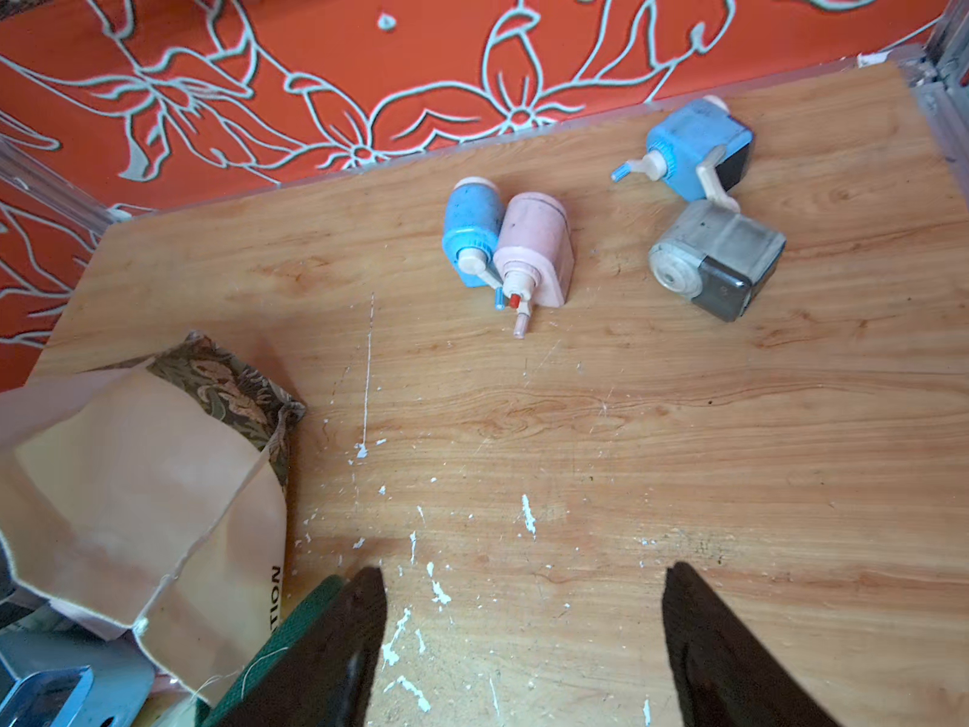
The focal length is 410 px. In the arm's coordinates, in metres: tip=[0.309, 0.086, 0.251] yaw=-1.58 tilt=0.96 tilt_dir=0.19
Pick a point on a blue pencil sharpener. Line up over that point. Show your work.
Blue pencil sharpener: at (697, 155)
Where the gripper would land: (614, 581)
Gap right in the picture ≈ 0.104 m
Gap up in the picture ≈ 0.314 m
Picture right, in the arm's axes = (cos(yaw), sin(yaw)) = (cos(-1.58), sin(-1.58)) = (-0.009, -1.000)
Picture up, in the arm's axes = (-sin(yaw), cos(yaw)) = (1.000, -0.009)
Move = gap right × picture right + gap up × picture up = 0.104 × (-0.009, -1.000) + 0.314 × (1.000, -0.009) = (0.313, -0.107) m
Goal = tip + move = (0.309, 0.086) + (0.313, -0.107) = (0.622, -0.021) m
Distance to move = √(0.313² + (-0.107)²) = 0.331 m
Lined up to begin with (within 0.02 m)? 0.331 ≥ 0.02, so no
